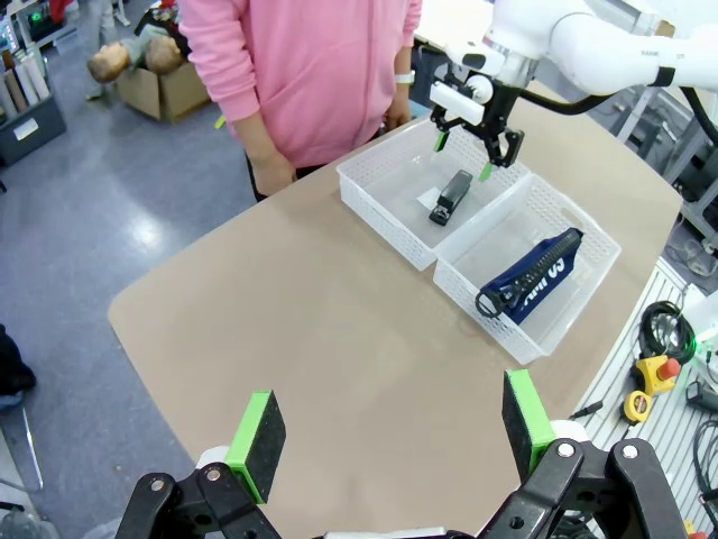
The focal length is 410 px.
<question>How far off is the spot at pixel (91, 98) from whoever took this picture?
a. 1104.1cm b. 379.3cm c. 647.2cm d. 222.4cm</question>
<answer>d.</answer>
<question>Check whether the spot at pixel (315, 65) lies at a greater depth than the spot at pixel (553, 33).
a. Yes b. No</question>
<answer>a.</answer>
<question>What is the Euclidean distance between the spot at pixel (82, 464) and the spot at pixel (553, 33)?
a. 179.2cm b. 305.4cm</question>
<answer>a.</answer>
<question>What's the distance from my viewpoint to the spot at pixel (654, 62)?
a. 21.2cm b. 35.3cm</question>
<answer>b.</answer>
